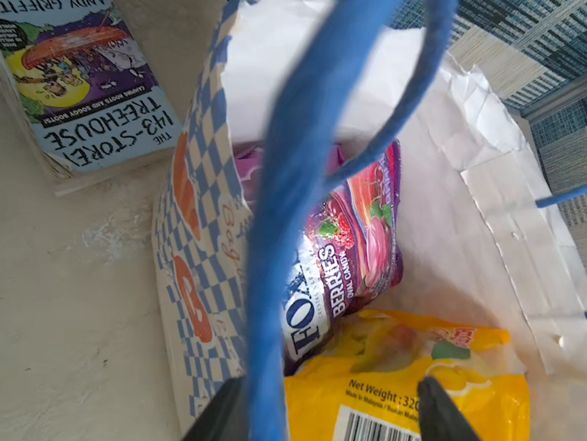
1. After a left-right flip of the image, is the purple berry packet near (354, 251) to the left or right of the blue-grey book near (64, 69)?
left
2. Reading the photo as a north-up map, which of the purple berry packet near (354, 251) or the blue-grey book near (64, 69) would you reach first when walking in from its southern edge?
the purple berry packet
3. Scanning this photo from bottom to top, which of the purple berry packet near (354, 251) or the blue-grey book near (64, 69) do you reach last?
the blue-grey book
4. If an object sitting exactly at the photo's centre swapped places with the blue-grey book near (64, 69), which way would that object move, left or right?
left
